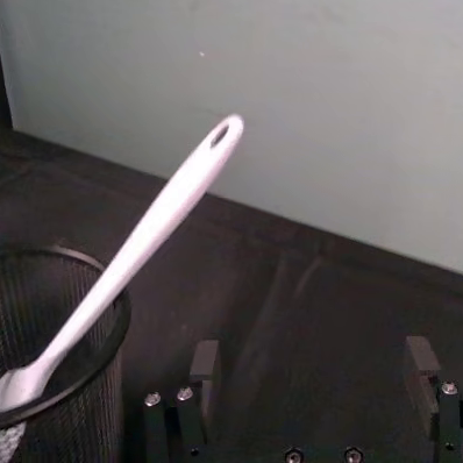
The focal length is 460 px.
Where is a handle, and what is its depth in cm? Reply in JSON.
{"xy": [200, 169], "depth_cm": 16.0}
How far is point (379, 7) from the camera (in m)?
0.609
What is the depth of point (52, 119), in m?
0.890
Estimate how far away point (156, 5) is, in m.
0.710
